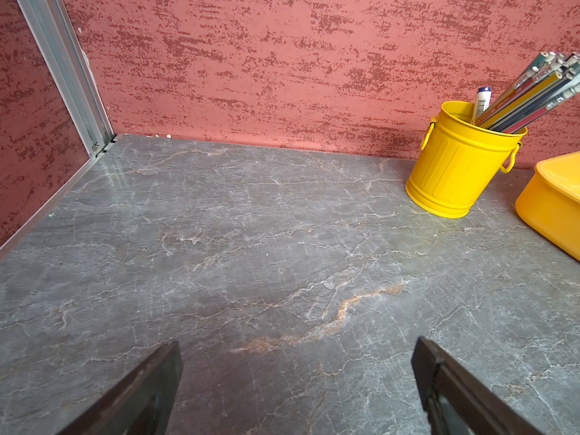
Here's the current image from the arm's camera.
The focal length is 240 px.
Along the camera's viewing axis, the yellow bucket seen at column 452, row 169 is 29.5 cm out.
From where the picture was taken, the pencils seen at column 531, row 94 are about 21.9 cm away.
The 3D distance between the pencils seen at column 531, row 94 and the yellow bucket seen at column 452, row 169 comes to 9.5 cm.
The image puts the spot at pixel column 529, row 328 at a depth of 22.7 cm.
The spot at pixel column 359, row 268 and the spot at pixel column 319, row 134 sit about 26.9 cm from each other.
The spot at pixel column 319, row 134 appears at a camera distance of 44.6 cm.
